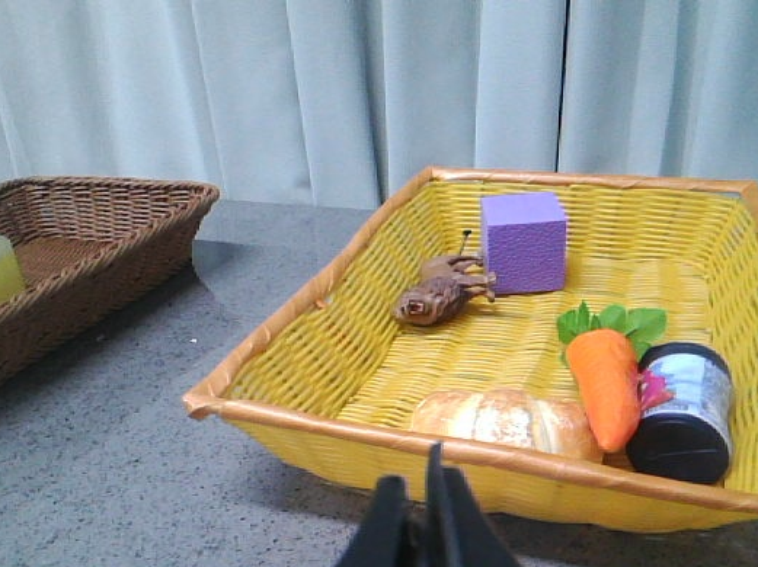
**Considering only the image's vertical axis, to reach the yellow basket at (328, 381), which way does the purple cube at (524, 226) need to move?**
Down.

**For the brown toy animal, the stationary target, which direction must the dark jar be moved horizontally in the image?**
Left.

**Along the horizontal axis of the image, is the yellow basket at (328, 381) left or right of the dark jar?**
Left.

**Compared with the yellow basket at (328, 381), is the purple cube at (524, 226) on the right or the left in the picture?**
Right.

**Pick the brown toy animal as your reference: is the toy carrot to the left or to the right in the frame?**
Right.

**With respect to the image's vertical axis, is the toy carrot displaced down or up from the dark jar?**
Up.

